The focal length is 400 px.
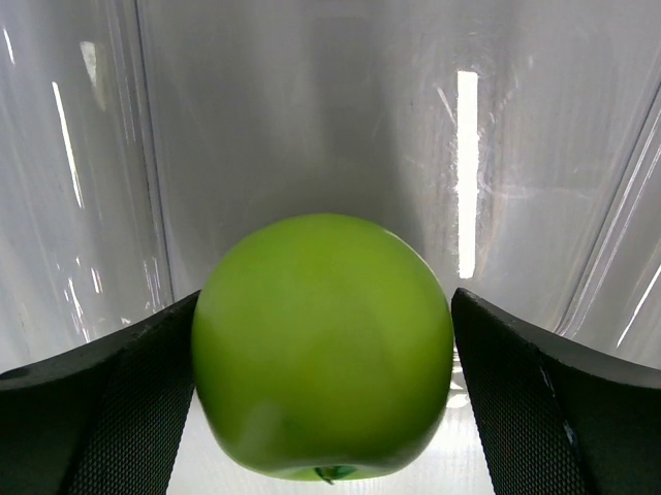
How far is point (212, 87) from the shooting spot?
0.434 feet

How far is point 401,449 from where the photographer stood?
10.3 centimetres

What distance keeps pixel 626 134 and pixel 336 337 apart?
0.13 m

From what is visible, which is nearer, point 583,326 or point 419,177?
point 419,177

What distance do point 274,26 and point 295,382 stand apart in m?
0.10

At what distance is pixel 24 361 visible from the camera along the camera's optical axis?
18.3 centimetres

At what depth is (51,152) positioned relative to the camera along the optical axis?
139 mm

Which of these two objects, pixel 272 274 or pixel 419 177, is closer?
pixel 272 274

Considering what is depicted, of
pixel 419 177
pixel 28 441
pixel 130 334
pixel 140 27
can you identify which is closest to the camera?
pixel 28 441

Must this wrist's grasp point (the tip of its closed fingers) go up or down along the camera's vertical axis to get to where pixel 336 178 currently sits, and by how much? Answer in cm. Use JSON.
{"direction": "up", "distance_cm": 4.1}

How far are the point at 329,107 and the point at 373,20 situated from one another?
2.9cm

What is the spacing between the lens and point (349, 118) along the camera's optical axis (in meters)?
0.14

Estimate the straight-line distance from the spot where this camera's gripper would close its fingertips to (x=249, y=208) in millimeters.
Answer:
43

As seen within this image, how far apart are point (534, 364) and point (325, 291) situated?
0.05 metres

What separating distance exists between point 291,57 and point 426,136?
52 mm

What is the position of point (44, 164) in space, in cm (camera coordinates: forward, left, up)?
(14.1, 10.1, 2.7)

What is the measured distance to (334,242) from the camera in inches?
4.39

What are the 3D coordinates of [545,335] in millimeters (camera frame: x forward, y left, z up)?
(99, -53, -23)

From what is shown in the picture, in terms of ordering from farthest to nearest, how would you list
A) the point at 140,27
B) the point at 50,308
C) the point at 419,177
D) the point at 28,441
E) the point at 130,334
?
1. the point at 50,308
2. the point at 419,177
3. the point at 140,27
4. the point at 130,334
5. the point at 28,441

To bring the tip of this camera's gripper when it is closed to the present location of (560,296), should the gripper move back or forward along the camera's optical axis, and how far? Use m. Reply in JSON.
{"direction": "forward", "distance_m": 0.024}

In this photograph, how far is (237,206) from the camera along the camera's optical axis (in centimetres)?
15.1

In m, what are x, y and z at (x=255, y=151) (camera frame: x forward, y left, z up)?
(0.142, 0.027, 0.033)

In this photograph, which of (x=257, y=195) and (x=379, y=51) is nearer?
(x=379, y=51)

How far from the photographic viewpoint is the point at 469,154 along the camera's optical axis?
14.4 centimetres

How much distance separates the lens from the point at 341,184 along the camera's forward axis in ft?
0.49

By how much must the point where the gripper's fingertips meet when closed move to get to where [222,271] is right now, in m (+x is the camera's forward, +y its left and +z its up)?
(-0.032, 0.030, 0.009)

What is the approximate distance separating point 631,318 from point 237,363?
0.17m
